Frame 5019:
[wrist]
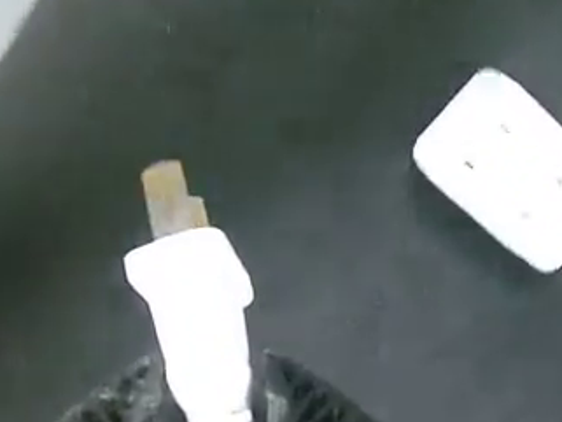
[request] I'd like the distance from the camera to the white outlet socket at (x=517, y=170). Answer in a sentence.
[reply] From where the picture was taken, the white outlet socket at (x=517, y=170) is about 0.202m away.
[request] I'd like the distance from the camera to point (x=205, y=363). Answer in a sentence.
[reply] The estimated depth of point (x=205, y=363) from the camera is 0.126m.
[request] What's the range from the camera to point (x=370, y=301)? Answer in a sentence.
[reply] From the viewpoint of this photo, point (x=370, y=301) is 0.231m away.
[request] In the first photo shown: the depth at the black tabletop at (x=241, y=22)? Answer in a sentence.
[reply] The black tabletop at (x=241, y=22) appears at a camera distance of 0.212m.
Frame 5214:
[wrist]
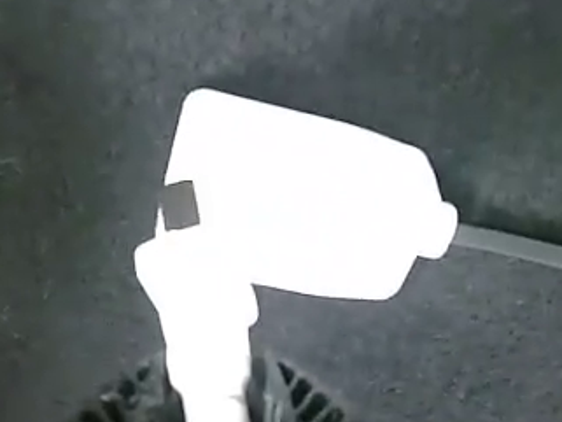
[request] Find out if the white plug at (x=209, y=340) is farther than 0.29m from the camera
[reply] no
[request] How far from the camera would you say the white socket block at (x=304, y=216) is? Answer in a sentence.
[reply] The depth of the white socket block at (x=304, y=216) is 0.145m.
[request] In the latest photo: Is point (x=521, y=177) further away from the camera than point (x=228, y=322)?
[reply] yes
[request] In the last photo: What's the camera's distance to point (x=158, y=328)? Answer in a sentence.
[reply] Point (x=158, y=328) lies at roughly 0.186m from the camera.
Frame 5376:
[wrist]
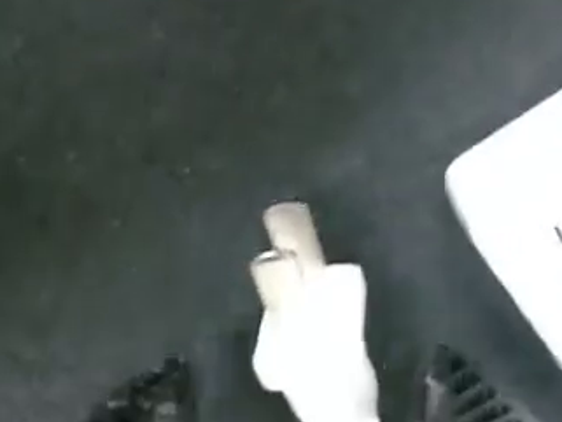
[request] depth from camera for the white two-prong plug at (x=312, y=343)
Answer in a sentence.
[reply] The white two-prong plug at (x=312, y=343) sits 0.119m from the camera.
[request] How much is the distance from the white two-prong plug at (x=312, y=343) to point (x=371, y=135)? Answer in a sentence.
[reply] The direct distance between the white two-prong plug at (x=312, y=343) and point (x=371, y=135) works out to 0.032m.
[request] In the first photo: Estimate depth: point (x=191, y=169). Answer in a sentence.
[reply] Point (x=191, y=169) has a depth from the camera of 0.221m.
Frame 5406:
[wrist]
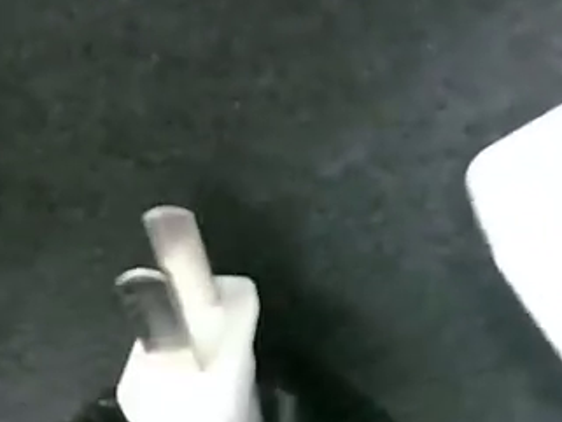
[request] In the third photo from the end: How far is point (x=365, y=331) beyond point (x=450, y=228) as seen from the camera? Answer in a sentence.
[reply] The range offset of point (x=365, y=331) beyond point (x=450, y=228) is 0.030m.
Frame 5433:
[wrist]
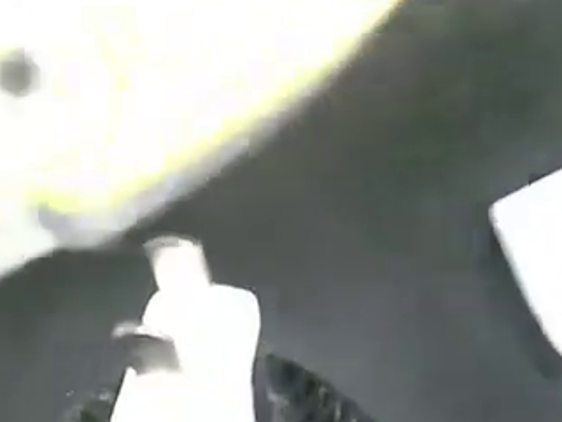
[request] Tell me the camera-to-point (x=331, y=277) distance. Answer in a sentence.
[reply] Point (x=331, y=277) is at a depth of 0.221m.
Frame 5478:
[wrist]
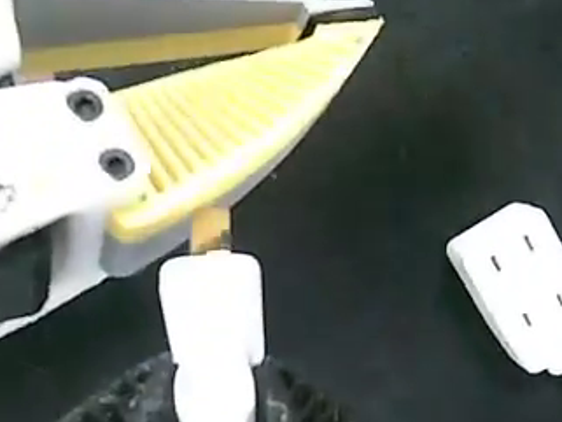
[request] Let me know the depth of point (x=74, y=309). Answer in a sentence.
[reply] The z-distance from the camera to point (x=74, y=309) is 0.259m.
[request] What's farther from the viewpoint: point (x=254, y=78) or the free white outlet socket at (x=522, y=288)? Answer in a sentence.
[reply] For point (x=254, y=78) versus the free white outlet socket at (x=522, y=288), the deeper object is the free white outlet socket at (x=522, y=288).
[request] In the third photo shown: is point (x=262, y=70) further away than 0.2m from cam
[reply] no
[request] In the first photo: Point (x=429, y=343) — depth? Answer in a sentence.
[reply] Along the camera's viewing axis, point (x=429, y=343) is 0.235m out.
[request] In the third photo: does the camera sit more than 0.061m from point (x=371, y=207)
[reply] yes
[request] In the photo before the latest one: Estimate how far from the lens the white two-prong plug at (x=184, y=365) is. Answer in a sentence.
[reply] The camera sees the white two-prong plug at (x=184, y=365) at a depth of 0.112m.
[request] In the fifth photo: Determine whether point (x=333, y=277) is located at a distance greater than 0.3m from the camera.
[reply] no
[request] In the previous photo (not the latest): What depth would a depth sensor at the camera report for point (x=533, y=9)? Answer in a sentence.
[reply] Point (x=533, y=9) is at a depth of 0.210m.
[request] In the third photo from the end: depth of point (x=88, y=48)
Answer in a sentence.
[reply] The estimated depth of point (x=88, y=48) from the camera is 0.095m.
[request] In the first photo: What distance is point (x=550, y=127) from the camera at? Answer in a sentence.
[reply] The estimated depth of point (x=550, y=127) from the camera is 0.208m.
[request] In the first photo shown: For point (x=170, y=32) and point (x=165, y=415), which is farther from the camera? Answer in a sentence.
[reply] Of the two, point (x=170, y=32) and point (x=165, y=415), the farther is point (x=170, y=32).
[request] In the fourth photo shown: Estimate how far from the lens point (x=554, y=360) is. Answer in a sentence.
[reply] Looking through the camera, point (x=554, y=360) is about 0.112m away.
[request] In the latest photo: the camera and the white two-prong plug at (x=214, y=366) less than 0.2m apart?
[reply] yes
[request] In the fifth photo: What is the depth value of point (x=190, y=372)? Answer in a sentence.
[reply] The distance between the lens and point (x=190, y=372) is 0.112m.
